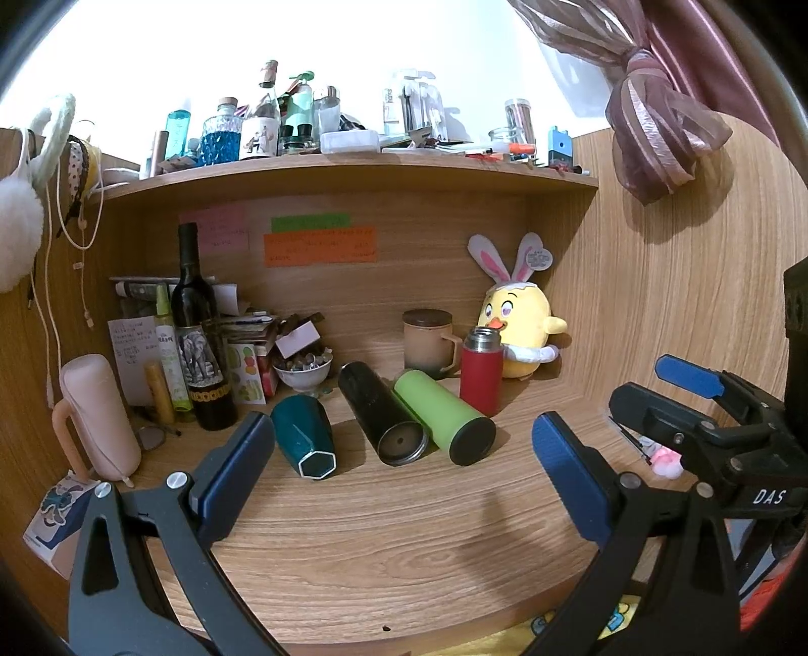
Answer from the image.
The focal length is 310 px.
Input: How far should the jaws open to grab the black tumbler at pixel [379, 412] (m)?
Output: 0.059
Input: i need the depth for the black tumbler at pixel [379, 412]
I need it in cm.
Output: 36.1
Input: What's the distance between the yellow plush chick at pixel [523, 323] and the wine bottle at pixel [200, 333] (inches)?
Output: 19.7
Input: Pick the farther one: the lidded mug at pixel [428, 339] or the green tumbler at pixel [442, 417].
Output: lidded mug
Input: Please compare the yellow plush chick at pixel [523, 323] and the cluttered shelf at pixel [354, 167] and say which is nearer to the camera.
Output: cluttered shelf
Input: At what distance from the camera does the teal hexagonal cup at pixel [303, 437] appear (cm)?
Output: 30.8
